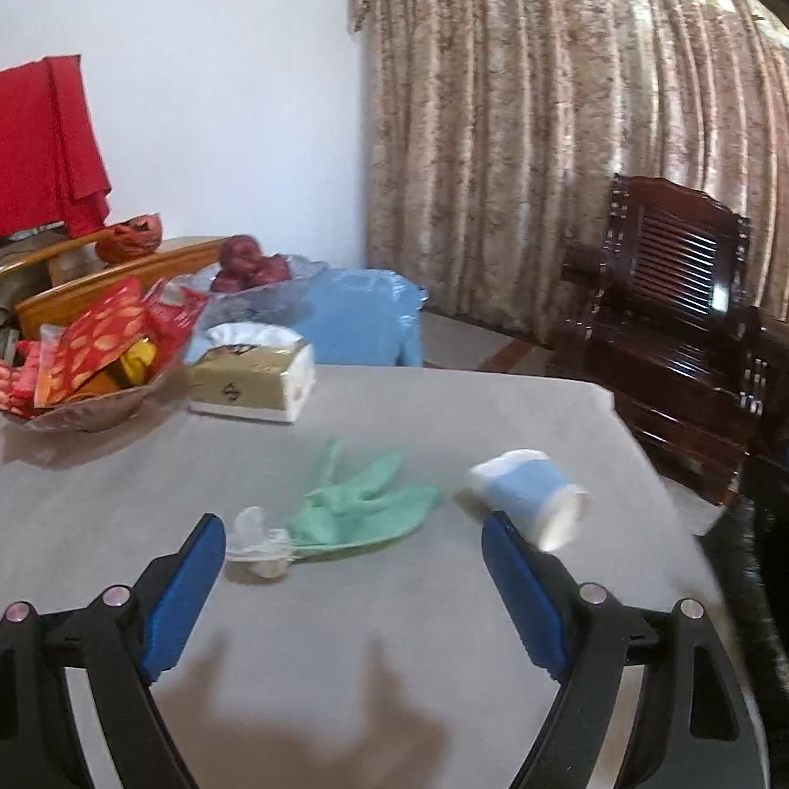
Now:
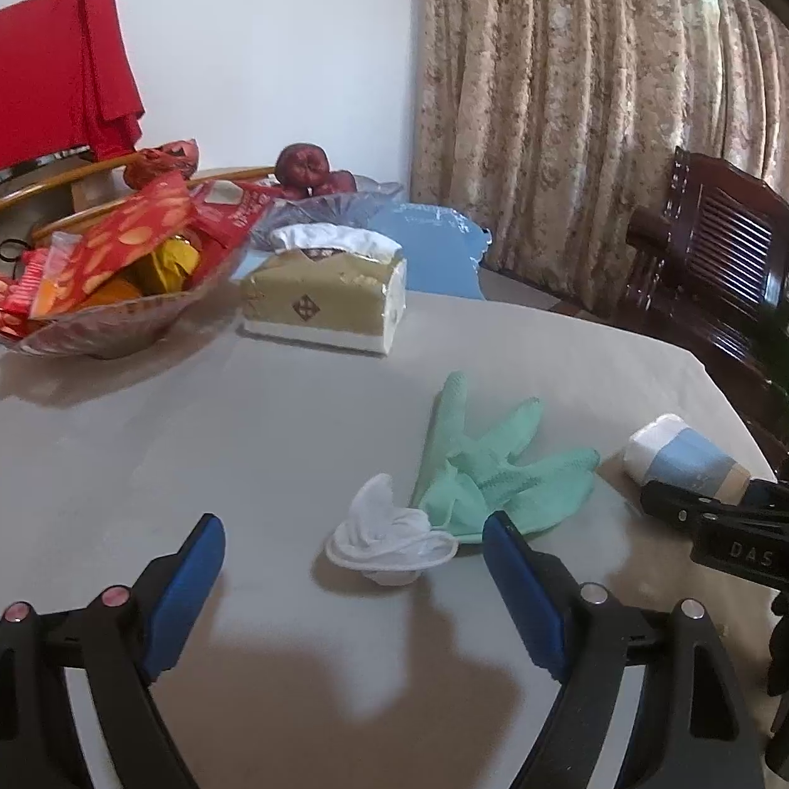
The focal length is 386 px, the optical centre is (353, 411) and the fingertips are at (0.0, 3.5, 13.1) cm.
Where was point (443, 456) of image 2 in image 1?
[305, 496]
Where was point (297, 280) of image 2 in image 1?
[224, 371]
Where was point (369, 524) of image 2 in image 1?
[247, 537]
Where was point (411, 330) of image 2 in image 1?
[316, 401]
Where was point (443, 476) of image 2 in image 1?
[303, 509]
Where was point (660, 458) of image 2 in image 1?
[496, 485]
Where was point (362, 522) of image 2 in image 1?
[242, 535]
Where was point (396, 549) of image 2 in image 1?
[258, 549]
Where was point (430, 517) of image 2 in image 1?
[289, 534]
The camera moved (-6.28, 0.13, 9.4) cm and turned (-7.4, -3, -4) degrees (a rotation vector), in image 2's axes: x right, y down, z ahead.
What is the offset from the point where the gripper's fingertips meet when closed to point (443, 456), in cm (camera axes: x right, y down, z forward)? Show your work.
In image 1: (305, 496)
Lens distortion: small
Corrected for the turn = (305, 496) rotated by (7.4, 3, 4) degrees = (322, 442)
Parallax in x = 322 - 443 = -121 px
Pixels from centre = 322 - 353 = -31 px
Depth = (focal length × move right - pixels from centre × move ahead) / parallax = (386 × (-6.28) - (-31) × 9.4) / (-121) = (-2424.08 - (-291.4)) / (-121) = -2132.68 / (-121) = 17.6 cm
Right of the camera = (x - centre x) × depth / focal length = (443 - 353) × 17.6 / 386 = 4.1 cm
Down from the camera = (y - centre y) × depth / focal length = (456 - 411) × 17.6 / 386 = 2.1 cm
From the fingertips = (right, down, depth) - fingertips = (4.1, 2.1, 17.6) - (0.0, 3.5, 13.1) = (4.1, -1.4, 4.5) cm
Between the fingers? no
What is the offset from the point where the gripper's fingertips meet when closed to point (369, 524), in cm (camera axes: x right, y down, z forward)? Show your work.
In image 1: (247, 537)
Lens distortion: too large to triangulate
Estimated depth ≈ 13.0 cm
Right of the camera = (x - centre x) × depth / focal length = (369 - 353) × 13.0 / 386 = 0.5 cm
Down from the camera = (y - centre y) × depth / focal length = (524 - 411) × 13.0 / 386 = 3.8 cm
From the fingertips = (right, down, depth) - fingertips = (0.5, 3.8, 13.0) - (0.0, 3.5, 13.1) = (0.5, 0.3, -0.1) cm
Between the fingers? yes
